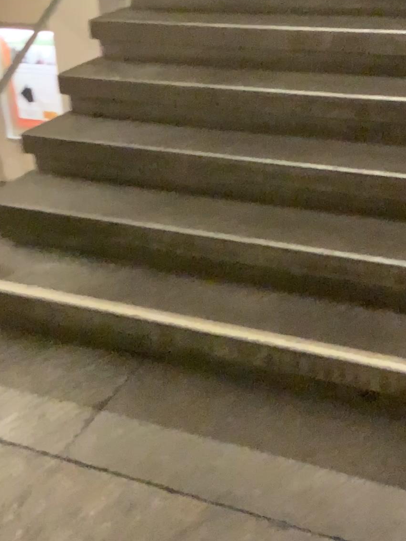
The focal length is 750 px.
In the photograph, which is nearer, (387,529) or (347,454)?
(387,529)

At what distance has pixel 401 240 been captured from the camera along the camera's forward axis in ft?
7.53

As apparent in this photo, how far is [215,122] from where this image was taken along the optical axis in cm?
283

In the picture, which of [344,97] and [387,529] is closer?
[387,529]

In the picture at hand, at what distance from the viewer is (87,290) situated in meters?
2.47

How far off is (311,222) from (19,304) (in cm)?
101

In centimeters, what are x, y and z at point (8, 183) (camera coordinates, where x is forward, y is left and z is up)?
(280, 72, 32)

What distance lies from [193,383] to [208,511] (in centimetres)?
50

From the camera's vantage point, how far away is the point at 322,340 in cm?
214

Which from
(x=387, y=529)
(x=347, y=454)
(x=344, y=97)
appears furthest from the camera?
(x=344, y=97)

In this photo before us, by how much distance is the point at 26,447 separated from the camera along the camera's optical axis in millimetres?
2070

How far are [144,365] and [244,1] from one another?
1698mm

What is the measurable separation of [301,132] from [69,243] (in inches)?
36.6

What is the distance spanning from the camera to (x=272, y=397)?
7.15ft

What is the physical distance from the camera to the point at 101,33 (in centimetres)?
320

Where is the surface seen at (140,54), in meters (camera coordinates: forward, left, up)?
(3.14, 0.26, 0.91)

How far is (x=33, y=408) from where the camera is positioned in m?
2.21

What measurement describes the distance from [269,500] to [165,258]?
99 cm

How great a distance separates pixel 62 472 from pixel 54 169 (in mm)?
1337

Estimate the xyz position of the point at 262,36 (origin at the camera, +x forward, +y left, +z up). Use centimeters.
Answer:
(295, -24, 93)

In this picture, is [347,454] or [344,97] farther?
[344,97]

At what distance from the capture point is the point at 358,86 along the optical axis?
105 inches

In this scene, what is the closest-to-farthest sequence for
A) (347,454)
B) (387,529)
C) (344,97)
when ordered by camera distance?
(387,529), (347,454), (344,97)
